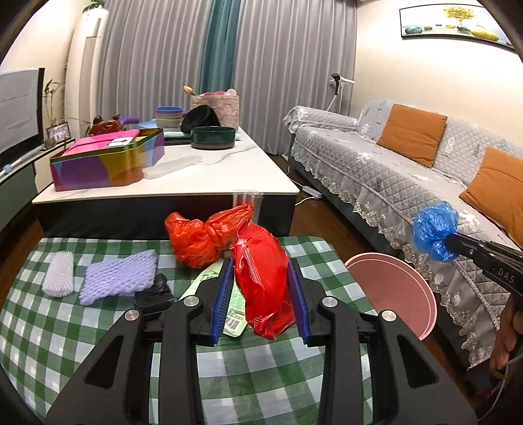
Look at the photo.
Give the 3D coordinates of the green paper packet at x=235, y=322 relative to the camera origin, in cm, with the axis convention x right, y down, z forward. -3.2, 13.3, 21.9
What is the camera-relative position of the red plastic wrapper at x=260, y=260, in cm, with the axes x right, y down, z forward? -0.1, 2.6, 10.9
